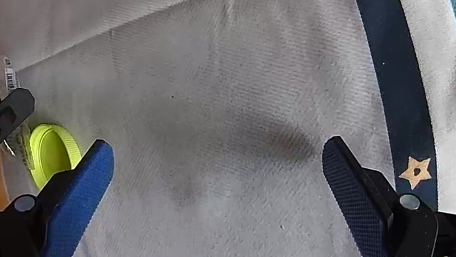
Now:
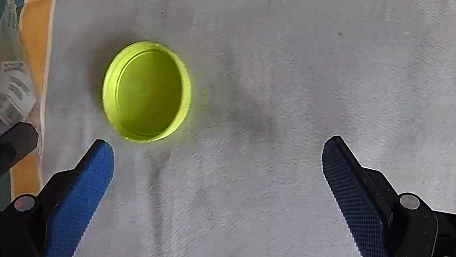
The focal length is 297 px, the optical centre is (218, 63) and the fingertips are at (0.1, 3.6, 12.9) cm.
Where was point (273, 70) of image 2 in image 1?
[130, 137]
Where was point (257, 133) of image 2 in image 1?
[130, 189]
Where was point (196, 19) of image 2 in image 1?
[74, 97]
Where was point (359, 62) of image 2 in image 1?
[192, 122]
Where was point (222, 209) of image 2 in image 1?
[125, 249]
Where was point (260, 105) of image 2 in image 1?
[127, 167]
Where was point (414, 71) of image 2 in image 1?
[248, 122]
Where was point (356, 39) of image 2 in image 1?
[188, 100]
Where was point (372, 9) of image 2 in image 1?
[199, 66]
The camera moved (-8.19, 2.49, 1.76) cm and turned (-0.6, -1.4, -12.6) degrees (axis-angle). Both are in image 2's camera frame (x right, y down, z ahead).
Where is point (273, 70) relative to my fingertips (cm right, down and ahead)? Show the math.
Match in image 1: (130, 137)
Lens distortion: small
With the camera's turn undone = (130, 137) rotated by (0.6, 1.4, 12.6) degrees = (124, 113)
Disparity in x = 124 - 273 = -149 px
Pixels from centre = 124 - 218 = -94 px
Depth = (focal length * move right - pixels from centre * move ahead) / disparity = (297 * (-8.19) - (-94) * 1.76) / (-149) = (-2432.43 - (-165.44)) / (-149) = -2266.99 / (-149) = 15.2 cm
Right of the camera = (x - centre x) * depth / focal length = (273 - 218) * 15.2 / 297 = 2.8 cm
Down from the camera = (y - centre y) * depth / focal length = (70 - 63) * 15.2 / 297 = 0.4 cm
Offset = (right, down, depth) - fingertips = (2.8, 0.4, 15.2) - (0.1, 3.6, 12.9) = (2.7, -3.2, 2.3) cm
Is that point where the fingertips would close? no
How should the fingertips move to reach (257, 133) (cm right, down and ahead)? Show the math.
Match in image 1: (130, 189)
Lens distortion: too large to triangulate
Estimated depth: about 14.2 cm
Right of the camera = (x - centre x) * depth / focal length = (257 - 218) * 14.2 / 297 = 1.9 cm
Down from the camera = (y - centre y) * depth / focal length = (133 - 63) * 14.2 / 297 = 3.3 cm
Offset = (right, down, depth) - fingertips = (1.9, 3.3, 14.2) - (0.1, 3.6, 12.9) = (1.8, -0.3, 1.3) cm
Is that point where the fingertips would close? maybe
